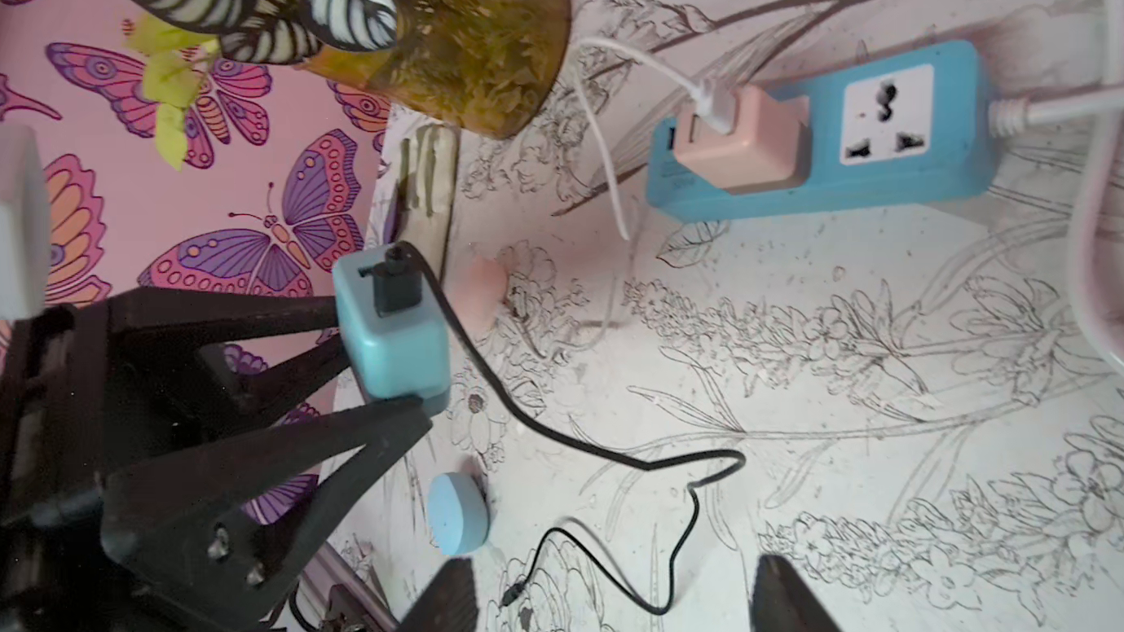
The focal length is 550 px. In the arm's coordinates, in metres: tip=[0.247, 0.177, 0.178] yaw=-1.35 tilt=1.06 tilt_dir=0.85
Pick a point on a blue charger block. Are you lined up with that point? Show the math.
Blue charger block: pixel (948, 170)
Spot straight below the gripper: (942, 530)
Offset right in the image ≈ 0.031 m
Offset up in the image ≈ 0.118 m
Image right, in the arm's axes = (cos(yaw), sin(yaw)) = (cos(-1.35), sin(-1.35)) = (0.219, -0.976)
Image up, in the arm's axes = (-sin(yaw), cos(yaw)) = (0.976, 0.219)
Move = offset right * image right + offset up * image up = 0.031 * (0.219, -0.976) + 0.118 * (0.976, 0.219) = (0.122, -0.004) m
New position = tip + move = (0.247, 0.177) + (0.122, -0.004) = (0.369, 0.173) m
Distance to move = sqrt(0.122^2 + (-0.004)^2) = 0.122 m
Lined up (within 0.02 m)? 0.122 >= 0.02, so no
